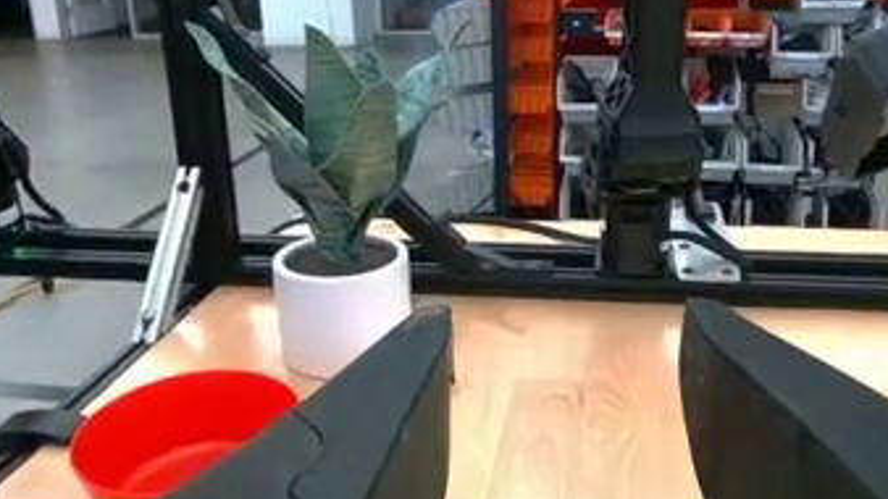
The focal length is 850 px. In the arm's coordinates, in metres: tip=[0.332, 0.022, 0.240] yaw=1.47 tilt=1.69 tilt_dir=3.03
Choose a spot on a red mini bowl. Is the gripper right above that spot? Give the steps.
Red mini bowl: at (166, 432)
Spot straight below the gripper: below the picture
Gap right in the picture ≈ -0.196 m
Gap up in the picture ≈ 0.344 m
Picture right, in the arm's axes = (cos(yaw), sin(yaw)) = (cos(1.47), sin(1.47)) = (0.101, 0.995)
Picture up, in the arm's axes = (-sin(yaw), cos(yaw)) = (-0.995, 0.101)
Move = gap right × picture right + gap up × picture up = -0.196 × (0.101, 0.995) + 0.344 × (-0.995, 0.101) = (-0.362, -0.160) m
Target = tip + move = (0.332, 0.022) + (-0.362, -0.160) = (-0.030, -0.138) m
Length of the move = √((-0.362)² + (-0.160)²) = 0.396 m
Lined up (within 0.02 m)? 0.396 ≥ 0.02, so no
